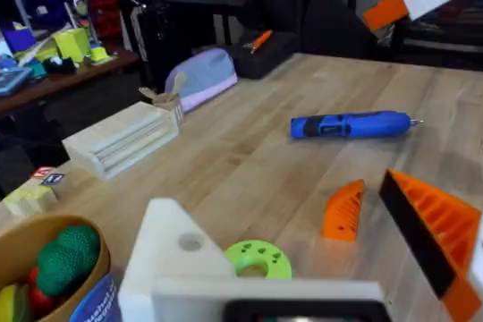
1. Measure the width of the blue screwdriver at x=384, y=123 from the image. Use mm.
41 mm wide.
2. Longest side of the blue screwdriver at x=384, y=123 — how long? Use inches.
close to 9 in
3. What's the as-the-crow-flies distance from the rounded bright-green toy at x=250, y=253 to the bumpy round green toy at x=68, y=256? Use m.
Roughly 0.20 m.
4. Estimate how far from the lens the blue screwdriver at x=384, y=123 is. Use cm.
Somewhere near 56 cm.
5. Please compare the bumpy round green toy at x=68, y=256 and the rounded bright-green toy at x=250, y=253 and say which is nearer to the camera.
Closer: the bumpy round green toy
